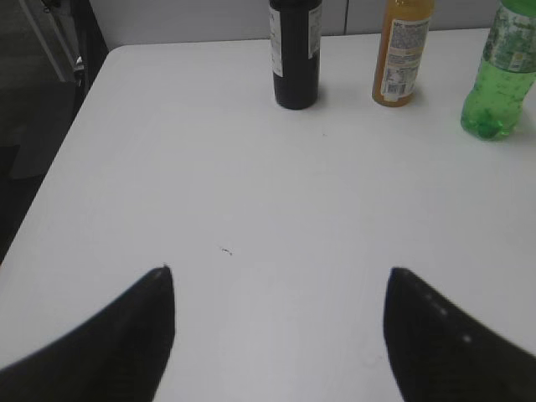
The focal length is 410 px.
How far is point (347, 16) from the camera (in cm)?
63.7
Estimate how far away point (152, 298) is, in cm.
10.0
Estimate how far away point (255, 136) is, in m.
0.52
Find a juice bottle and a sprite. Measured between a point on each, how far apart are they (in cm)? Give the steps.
Juice bottle: at (406, 20), depth ≈ 43.8 cm
Sprite: at (507, 73), depth ≈ 39.7 cm
Offset in the image plane ≈ 10.7 cm
Depth offset = 43.8 - 39.7 = 4.1 cm
Total distance = sqrt(offset in the image plane^2 + depth offset^2) = sqrt(10.7^2 + 4.1^2) = 11.5 cm
